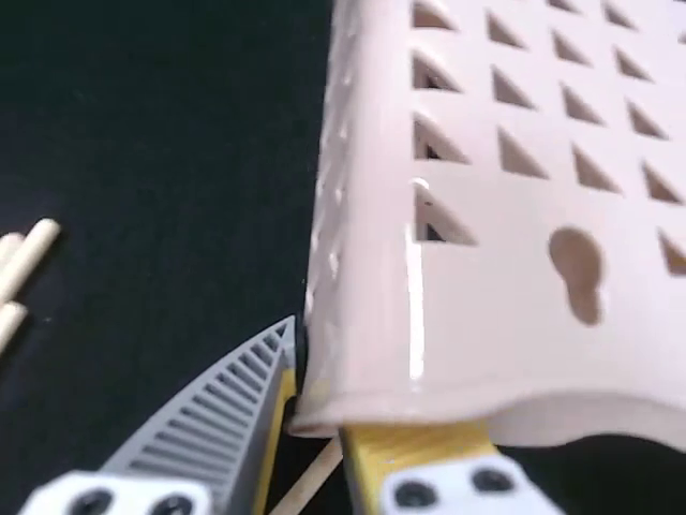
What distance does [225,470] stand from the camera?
8.0cm

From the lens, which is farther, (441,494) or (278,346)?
(278,346)

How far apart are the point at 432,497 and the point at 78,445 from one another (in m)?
0.10

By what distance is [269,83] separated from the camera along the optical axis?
179mm

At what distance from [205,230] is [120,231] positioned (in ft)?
0.08

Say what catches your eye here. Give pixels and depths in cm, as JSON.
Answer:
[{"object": "lone chopstick", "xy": [308, 481], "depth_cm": 13.2}]

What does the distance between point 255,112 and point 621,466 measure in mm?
170

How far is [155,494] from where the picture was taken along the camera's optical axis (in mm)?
70

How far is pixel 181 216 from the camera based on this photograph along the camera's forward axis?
6.02 inches

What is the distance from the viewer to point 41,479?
121mm

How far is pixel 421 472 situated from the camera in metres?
0.07

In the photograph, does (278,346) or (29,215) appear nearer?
(278,346)

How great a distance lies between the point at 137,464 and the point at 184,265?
0.07 meters

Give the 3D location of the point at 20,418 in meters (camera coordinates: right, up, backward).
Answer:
(-0.079, -0.043, -0.124)

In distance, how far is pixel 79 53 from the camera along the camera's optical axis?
16.6 centimetres

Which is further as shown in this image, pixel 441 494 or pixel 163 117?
pixel 163 117

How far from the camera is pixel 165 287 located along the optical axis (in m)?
0.14

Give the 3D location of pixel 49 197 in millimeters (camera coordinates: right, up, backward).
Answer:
(-84, 16, -146)
